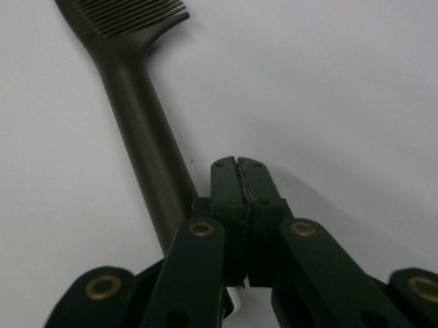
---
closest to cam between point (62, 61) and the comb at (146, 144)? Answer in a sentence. The comb at (146, 144) is in front.
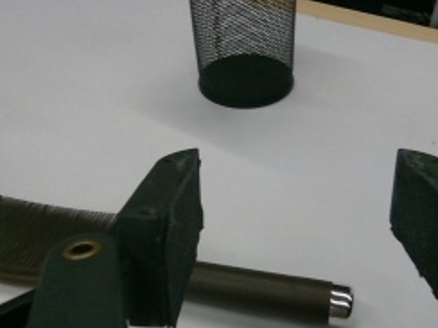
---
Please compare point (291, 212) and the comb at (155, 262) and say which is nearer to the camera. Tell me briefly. The comb at (155, 262).
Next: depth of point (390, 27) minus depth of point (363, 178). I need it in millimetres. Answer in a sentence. Point (390, 27) is 207 millimeters farther back.
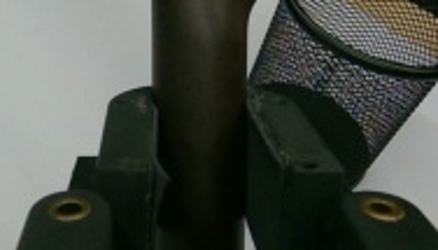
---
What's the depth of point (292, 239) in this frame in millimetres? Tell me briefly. About 74 millimeters from the camera.
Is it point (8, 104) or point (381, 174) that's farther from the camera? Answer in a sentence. That's point (381, 174).
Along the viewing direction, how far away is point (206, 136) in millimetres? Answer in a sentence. It's roughly 82 millimeters from the lens.
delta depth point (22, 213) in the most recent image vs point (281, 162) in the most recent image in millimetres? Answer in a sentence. I'd say 157 millimeters.
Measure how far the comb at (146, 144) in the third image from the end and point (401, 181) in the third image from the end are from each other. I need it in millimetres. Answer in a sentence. That's roughly 96 millimeters.
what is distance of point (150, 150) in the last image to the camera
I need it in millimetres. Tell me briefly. 73 millimeters.
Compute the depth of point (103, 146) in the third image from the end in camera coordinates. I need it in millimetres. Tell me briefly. Close to 127 millimeters.
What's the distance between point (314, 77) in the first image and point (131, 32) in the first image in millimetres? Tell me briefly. Roughly 76 millimeters.
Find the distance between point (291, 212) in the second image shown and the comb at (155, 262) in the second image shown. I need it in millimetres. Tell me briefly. approx 169 millimeters
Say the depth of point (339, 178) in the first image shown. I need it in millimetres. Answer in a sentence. Point (339, 178) in the first image shown sits about 118 millimeters away.
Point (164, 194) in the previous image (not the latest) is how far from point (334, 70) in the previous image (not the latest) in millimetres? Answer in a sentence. The distance is about 308 millimeters.
